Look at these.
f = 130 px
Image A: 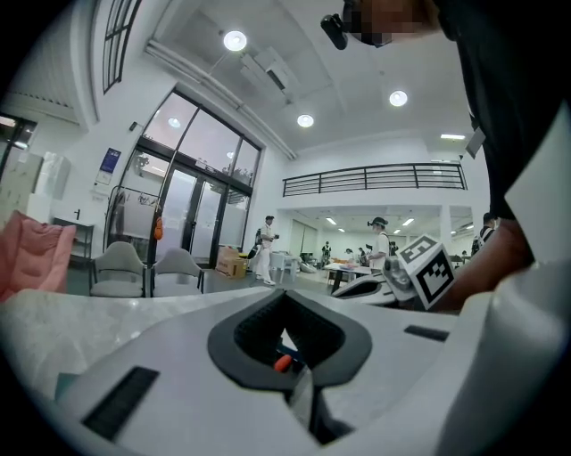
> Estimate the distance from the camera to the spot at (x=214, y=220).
Around 3.55m
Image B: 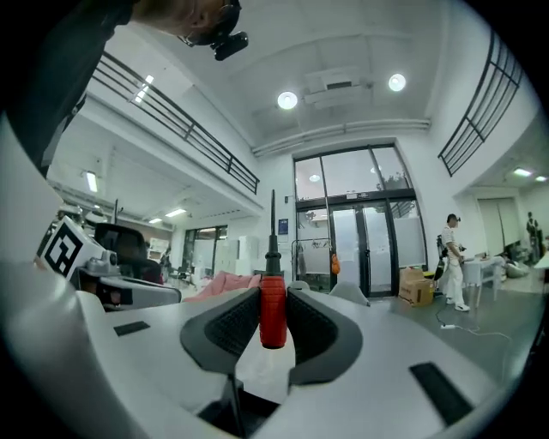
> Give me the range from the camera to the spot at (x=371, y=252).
Around 2.81m
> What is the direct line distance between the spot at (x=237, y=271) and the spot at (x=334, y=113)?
Around 5.72m
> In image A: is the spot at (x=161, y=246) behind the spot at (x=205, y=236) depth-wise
Nope
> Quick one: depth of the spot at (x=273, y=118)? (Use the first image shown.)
Around 4.31m
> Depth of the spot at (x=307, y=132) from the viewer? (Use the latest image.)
Around 3.49m
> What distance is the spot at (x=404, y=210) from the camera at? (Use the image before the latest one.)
Around 3.32m
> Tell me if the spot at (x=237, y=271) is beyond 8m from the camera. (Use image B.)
Nope
